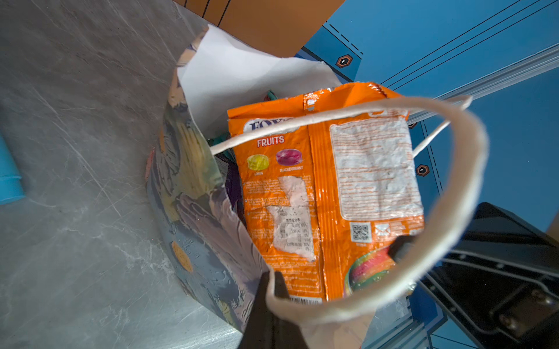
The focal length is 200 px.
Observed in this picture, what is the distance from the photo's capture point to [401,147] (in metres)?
0.125

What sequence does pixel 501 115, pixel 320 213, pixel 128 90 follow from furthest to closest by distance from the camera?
pixel 501 115
pixel 128 90
pixel 320 213

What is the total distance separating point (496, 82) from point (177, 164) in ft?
3.307

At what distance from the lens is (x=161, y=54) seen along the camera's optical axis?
36.3cm

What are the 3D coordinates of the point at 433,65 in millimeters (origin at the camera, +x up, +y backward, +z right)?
(309, -611, 500)

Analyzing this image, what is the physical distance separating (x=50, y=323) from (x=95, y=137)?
0.213 metres

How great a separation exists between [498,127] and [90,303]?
3.599ft

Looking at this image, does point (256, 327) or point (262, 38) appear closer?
point (256, 327)

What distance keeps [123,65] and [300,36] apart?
0.388 m

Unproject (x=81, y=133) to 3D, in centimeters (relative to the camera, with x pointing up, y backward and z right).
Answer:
(4.9, -27.0, -26.5)

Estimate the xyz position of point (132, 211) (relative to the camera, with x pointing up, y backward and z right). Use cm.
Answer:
(-5.5, -28.3, -20.4)

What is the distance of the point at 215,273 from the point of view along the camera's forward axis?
0.153m

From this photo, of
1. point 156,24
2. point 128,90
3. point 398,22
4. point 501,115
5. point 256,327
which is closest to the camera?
point 256,327

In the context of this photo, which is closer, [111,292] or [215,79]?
[215,79]

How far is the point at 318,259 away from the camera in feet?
0.438

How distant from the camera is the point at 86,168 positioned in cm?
26.4

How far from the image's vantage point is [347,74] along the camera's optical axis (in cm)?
62.0

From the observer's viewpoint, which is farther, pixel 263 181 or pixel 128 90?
pixel 128 90

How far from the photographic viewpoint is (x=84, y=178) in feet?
0.855

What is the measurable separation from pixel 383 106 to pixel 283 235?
4.13 inches

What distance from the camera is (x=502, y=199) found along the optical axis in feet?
2.029

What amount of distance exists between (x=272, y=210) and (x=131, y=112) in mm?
304

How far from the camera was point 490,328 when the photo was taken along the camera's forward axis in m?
0.117
